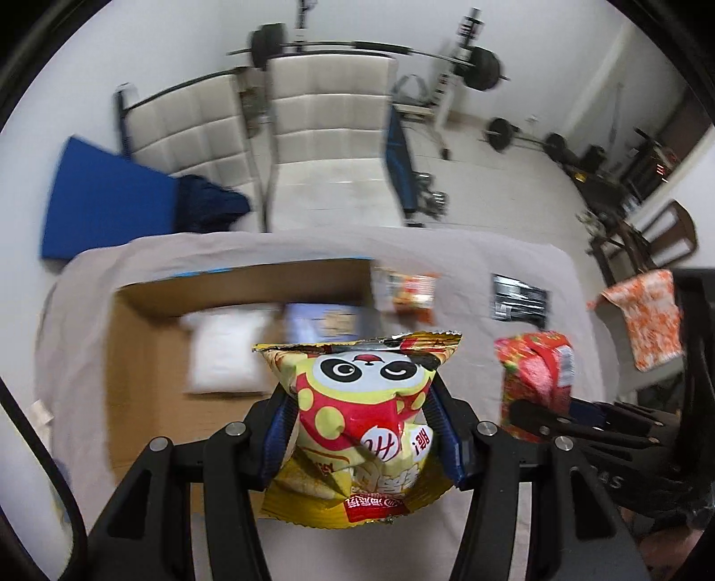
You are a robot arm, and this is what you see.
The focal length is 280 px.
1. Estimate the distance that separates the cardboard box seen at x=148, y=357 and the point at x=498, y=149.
2466 millimeters
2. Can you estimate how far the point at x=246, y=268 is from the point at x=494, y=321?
366 millimeters
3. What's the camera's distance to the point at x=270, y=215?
789 millimeters
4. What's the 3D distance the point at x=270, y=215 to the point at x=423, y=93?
1695 millimeters
